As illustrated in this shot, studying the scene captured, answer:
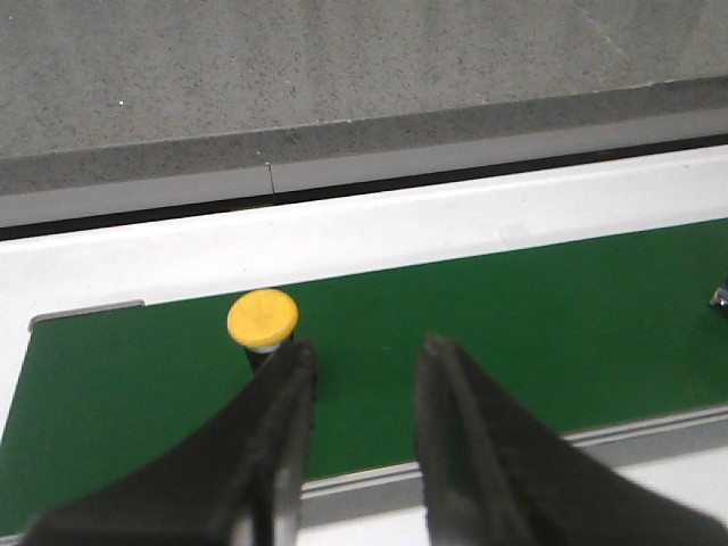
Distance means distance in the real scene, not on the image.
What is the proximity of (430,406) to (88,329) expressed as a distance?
35.0 cm

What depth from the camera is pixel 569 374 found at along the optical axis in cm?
35.6

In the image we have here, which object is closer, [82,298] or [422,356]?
[422,356]

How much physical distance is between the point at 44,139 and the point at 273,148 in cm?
20.0

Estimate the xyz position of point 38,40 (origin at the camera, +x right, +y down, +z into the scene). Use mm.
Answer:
(-368, -233, 632)

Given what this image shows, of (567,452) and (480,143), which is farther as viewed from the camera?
(480,143)

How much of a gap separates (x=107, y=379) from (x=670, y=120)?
22.39 inches

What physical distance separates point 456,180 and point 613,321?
0.261 metres

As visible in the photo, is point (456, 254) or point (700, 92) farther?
point (700, 92)

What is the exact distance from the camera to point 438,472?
9.9 centimetres

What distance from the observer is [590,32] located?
62.0 cm

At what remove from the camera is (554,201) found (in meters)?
0.571

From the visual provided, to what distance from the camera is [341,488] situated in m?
0.322

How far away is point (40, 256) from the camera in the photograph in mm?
532

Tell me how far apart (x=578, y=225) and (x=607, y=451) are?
22.8 centimetres

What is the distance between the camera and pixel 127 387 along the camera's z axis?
359mm

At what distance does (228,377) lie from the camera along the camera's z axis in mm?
362

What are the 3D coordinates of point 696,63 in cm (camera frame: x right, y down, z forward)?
(33.6, -18.7, 56.9)

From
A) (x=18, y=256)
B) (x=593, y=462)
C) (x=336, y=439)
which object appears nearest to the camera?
(x=593, y=462)

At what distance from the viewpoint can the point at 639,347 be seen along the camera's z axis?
36.8 cm

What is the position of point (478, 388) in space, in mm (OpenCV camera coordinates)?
(19, 23, 93)

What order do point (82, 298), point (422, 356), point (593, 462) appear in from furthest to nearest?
point (82, 298) > point (422, 356) > point (593, 462)

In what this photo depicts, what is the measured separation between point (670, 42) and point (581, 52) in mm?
101
